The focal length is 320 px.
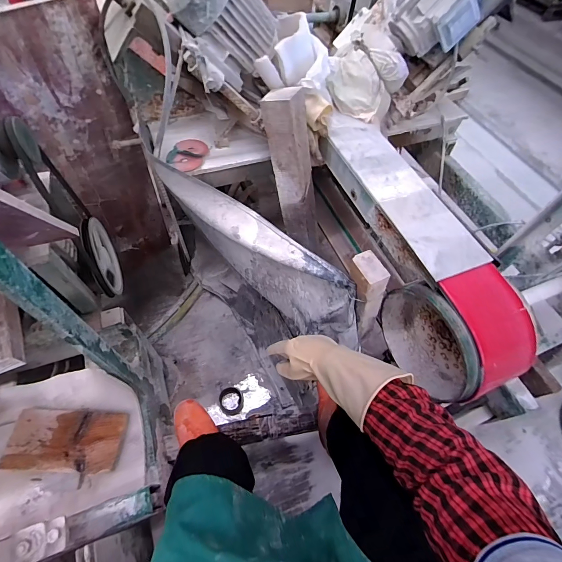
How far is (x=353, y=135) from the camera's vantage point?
840mm

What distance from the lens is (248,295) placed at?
4.116 ft

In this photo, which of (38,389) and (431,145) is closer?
(38,389)

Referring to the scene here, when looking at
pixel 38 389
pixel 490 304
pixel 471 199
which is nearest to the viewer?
pixel 490 304

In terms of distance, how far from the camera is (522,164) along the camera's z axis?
2.073 meters

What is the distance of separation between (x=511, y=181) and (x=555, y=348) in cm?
169.9

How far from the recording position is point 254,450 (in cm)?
106.8

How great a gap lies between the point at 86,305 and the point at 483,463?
2.674ft

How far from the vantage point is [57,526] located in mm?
511

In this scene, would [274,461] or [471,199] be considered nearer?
[274,461]

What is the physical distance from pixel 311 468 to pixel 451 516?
851 millimetres

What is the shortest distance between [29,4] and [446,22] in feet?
2.942

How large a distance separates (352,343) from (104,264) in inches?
25.58

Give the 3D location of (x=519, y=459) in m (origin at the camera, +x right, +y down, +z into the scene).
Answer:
(0.832, 0.624, 1.106)

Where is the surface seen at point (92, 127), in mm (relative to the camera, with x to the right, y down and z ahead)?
(-523, -425, 879)

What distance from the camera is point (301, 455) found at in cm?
105.1

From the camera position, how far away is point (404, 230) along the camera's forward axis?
665 mm

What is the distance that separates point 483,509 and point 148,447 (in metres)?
0.692

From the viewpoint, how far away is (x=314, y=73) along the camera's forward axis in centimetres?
73.9

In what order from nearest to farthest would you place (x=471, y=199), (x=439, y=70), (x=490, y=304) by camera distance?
(x=490, y=304)
(x=439, y=70)
(x=471, y=199)

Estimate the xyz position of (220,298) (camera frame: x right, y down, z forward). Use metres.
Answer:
(-0.259, 0.074, 1.349)

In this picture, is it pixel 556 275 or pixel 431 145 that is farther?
pixel 431 145

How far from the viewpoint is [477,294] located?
0.600 m
